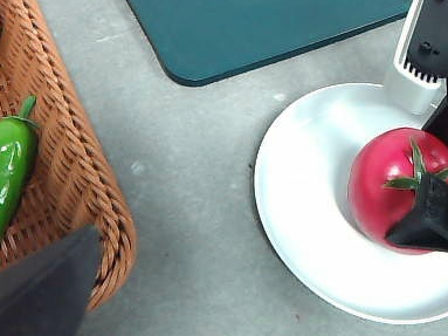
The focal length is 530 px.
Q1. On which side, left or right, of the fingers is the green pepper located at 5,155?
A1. left

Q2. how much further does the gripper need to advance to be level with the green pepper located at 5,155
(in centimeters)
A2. 18.3

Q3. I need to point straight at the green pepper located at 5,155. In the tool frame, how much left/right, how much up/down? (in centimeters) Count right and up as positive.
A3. (-17.6, -6.6)

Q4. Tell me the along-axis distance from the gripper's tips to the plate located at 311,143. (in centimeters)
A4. 26.6

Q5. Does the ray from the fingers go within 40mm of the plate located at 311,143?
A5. no

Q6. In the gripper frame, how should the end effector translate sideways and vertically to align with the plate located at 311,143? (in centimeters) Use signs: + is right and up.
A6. (0.9, -9.5)

